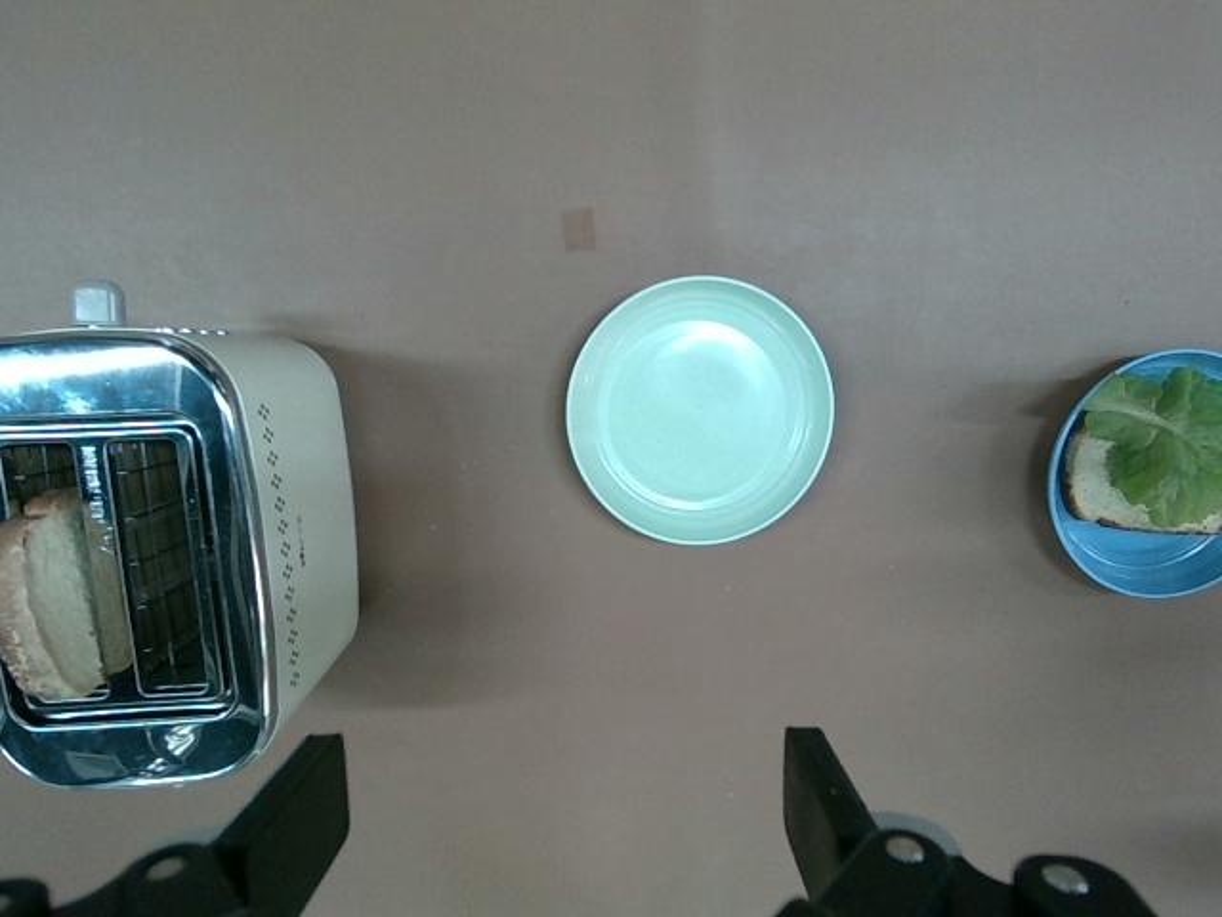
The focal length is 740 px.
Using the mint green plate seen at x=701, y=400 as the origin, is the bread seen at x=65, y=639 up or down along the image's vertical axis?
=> down
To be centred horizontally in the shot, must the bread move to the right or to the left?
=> right
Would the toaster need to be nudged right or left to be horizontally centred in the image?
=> right
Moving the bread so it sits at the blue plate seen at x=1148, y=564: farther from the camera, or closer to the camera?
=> farther
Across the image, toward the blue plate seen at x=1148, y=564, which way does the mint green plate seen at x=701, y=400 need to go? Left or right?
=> right
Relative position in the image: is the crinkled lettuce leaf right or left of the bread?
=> right
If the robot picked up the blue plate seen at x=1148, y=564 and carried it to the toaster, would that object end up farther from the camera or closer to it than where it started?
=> closer
